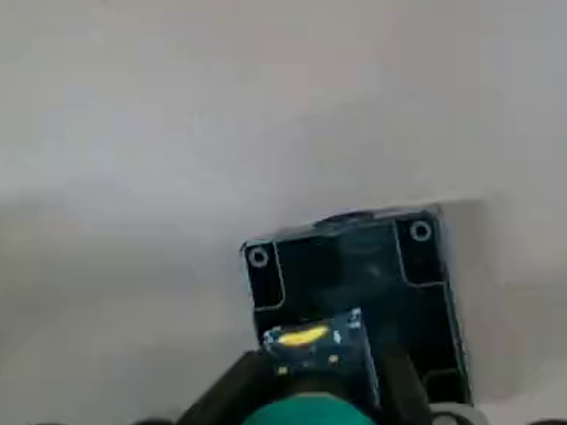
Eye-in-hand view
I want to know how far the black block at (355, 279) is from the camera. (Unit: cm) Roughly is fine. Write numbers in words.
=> twenty centimetres
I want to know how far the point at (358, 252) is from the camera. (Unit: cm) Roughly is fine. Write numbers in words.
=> twenty centimetres
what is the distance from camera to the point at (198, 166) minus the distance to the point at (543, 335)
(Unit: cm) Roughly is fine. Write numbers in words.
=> four centimetres
